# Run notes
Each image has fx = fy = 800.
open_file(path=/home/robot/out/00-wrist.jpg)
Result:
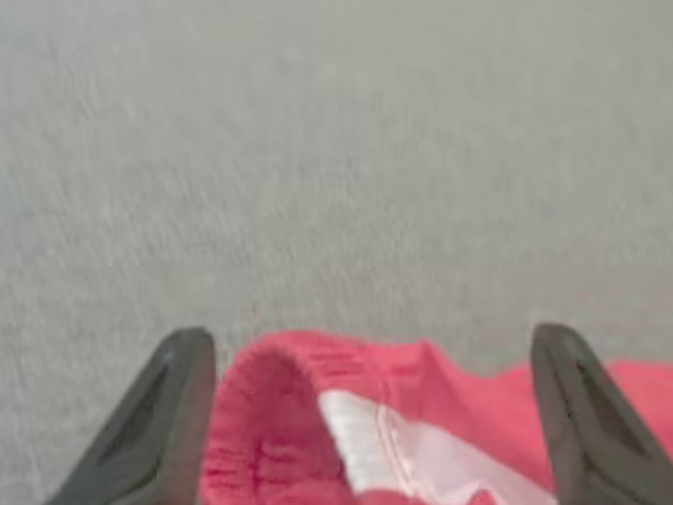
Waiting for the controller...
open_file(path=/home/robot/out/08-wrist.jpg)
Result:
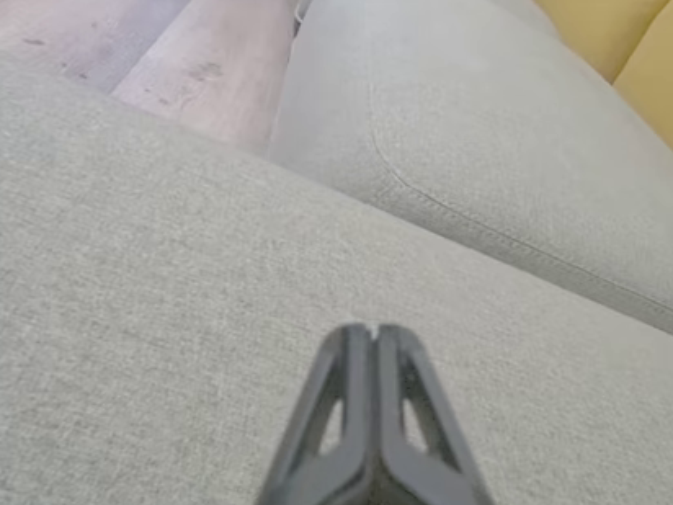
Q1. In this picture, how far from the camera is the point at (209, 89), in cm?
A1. 149.5 cm.

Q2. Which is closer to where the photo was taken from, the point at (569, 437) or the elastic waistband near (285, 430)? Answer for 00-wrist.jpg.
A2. The point at (569, 437).

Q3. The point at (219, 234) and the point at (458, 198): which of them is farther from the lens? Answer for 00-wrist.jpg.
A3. The point at (458, 198).

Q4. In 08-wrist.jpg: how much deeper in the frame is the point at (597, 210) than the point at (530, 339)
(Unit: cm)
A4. 32.4 cm.

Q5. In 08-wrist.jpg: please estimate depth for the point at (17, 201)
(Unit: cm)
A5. 27.8 cm.

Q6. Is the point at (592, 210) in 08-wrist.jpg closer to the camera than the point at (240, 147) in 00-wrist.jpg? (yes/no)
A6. No.

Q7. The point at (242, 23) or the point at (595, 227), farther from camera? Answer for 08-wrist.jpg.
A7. The point at (242, 23).

